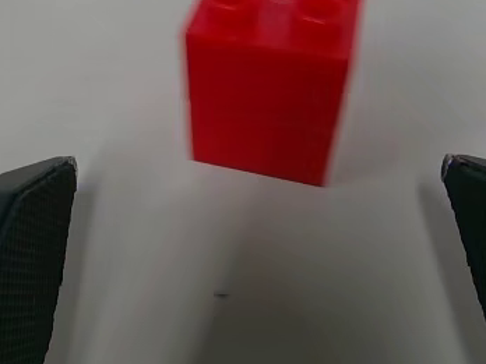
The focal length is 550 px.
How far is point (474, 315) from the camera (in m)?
0.09
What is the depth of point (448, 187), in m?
0.10
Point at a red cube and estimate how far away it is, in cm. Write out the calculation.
Pixel: (271, 31)
Edge pixels: (185, 38), (348, 70)
Size in pixels = √((348 − 185)² + (70 − 38)²) = 166 px
True size ≈ 2.8 cm
Distance from the camera = focal length × true size ÷ size in pixels = 550 × 2.8 ÷ 166 = 9.3 cm
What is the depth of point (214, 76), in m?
0.10
